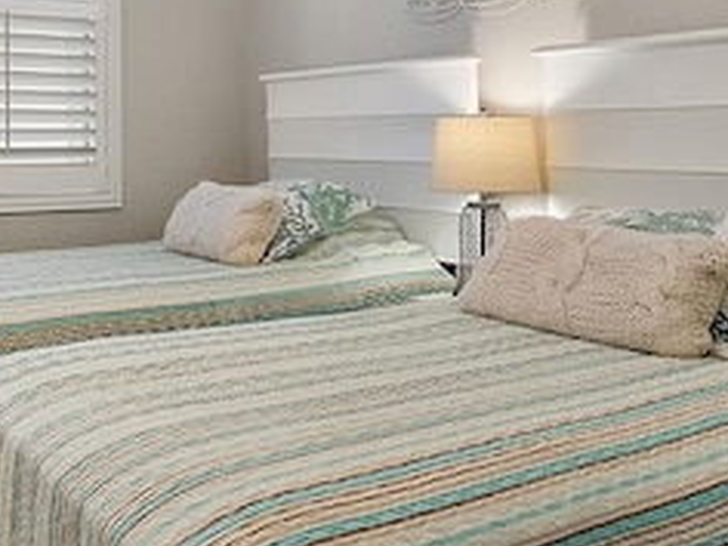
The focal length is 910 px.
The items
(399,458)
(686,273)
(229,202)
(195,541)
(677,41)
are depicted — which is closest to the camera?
(195,541)

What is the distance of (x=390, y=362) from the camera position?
1.94 meters

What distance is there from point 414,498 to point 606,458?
365 mm

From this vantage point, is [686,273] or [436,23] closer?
[686,273]

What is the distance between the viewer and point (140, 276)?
116 inches

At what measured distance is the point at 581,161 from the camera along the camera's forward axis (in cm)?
302

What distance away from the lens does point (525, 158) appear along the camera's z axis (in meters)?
3.02

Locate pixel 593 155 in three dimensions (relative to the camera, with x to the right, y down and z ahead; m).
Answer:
(0.67, -0.37, 2.99)

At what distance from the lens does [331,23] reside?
13.1ft

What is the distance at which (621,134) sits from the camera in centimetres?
291

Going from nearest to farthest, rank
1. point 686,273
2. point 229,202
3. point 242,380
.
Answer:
point 242,380 → point 686,273 → point 229,202

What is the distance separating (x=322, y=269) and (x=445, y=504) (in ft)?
6.12

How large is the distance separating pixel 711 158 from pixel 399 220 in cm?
125

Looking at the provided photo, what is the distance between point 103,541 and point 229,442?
0.26 meters

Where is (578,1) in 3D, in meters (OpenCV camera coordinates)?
(0.67, -0.89, 3.07)

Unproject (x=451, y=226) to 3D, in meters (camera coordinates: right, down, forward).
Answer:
(0.30, -0.18, 3.48)

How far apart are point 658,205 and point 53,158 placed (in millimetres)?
2384

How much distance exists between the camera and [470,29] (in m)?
3.39

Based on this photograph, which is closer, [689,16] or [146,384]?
[146,384]

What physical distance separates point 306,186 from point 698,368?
1807mm

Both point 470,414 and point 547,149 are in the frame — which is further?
point 547,149

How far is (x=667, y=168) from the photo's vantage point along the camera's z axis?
2797 millimetres

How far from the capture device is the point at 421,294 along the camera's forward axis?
10.6ft
